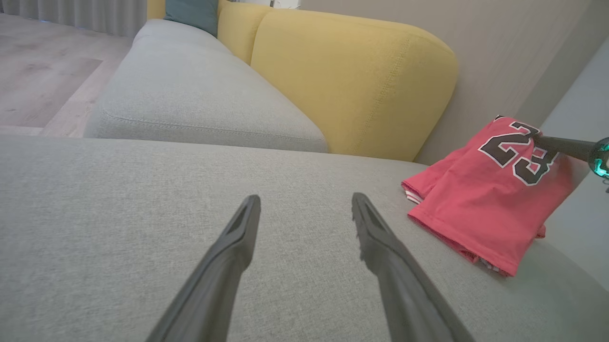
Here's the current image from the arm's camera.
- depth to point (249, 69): 110.2 cm
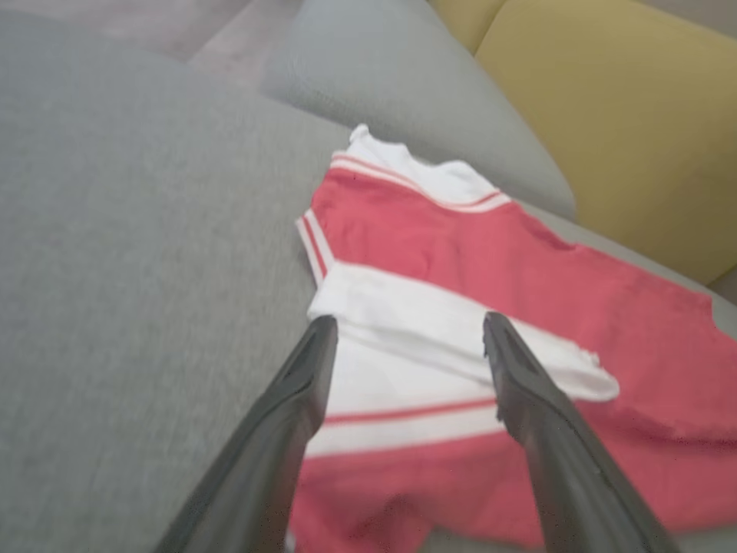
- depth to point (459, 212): 28.0 cm
